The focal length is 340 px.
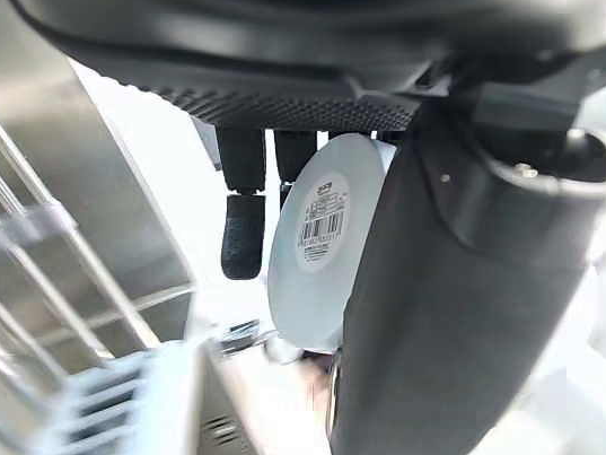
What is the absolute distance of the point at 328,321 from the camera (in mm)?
96

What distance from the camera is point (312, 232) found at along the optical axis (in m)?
0.11

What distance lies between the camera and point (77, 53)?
5.0 cm

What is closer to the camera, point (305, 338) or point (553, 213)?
point (553, 213)

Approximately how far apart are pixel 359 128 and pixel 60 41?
2.92 inches

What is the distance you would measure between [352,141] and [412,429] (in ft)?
0.26

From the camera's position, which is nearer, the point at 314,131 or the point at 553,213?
the point at 553,213

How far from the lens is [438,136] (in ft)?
0.16

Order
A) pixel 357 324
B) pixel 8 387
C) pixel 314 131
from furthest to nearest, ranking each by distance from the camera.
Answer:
1. pixel 8 387
2. pixel 314 131
3. pixel 357 324

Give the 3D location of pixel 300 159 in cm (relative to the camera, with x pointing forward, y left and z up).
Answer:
(14.2, 0.0, 2.9)

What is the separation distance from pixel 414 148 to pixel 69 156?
0.33 m

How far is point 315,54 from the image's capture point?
1.78 inches

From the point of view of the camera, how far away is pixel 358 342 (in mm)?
67

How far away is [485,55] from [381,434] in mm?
74

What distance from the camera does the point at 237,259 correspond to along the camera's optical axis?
0.518 ft

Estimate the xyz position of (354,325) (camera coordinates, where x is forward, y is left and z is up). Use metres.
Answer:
(0.068, -0.011, -0.020)

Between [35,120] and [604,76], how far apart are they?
353 millimetres

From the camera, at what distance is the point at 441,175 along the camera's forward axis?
0.05 m

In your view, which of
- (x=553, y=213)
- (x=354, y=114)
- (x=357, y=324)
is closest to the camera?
(x=553, y=213)

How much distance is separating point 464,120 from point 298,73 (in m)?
0.03

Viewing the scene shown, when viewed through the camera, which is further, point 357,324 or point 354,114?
point 354,114

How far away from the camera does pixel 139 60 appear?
0.163ft

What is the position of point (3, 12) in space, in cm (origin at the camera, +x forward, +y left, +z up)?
(26.4, 22.3, 16.0)
